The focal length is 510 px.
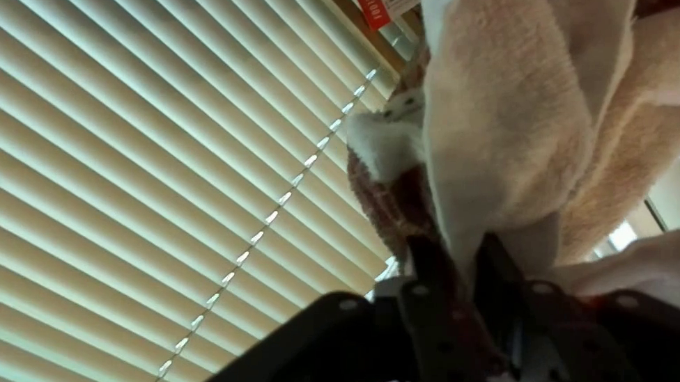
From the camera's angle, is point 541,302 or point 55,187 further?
point 55,187

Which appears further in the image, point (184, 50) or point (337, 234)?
point (337, 234)

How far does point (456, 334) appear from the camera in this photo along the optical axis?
10.0 cm

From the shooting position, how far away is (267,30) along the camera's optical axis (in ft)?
1.31

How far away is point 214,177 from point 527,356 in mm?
318

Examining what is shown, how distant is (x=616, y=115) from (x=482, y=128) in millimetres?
51

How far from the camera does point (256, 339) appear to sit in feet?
1.45

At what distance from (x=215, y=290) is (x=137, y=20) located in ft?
0.68

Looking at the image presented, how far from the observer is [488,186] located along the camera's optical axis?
0.14 m

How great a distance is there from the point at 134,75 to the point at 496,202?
11.72 inches

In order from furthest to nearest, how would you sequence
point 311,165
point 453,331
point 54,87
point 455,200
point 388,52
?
point 311,165, point 388,52, point 54,87, point 455,200, point 453,331

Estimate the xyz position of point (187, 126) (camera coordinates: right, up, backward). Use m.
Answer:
(-0.112, 0.047, -0.382)

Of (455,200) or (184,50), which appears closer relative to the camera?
(455,200)

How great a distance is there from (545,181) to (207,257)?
0.32 metres

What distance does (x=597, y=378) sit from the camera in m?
0.09

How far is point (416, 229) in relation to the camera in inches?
6.10

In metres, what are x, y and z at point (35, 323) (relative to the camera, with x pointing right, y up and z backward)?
(-0.203, -0.089, -0.349)

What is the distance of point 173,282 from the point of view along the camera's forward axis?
0.39 m

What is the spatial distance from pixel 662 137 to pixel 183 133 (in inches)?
12.27

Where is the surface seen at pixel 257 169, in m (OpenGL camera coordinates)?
(-0.066, 0.017, -0.413)

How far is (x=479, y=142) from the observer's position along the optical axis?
5.26 inches

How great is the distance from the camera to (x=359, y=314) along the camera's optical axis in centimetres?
11.7

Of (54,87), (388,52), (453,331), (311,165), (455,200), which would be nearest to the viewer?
(453,331)
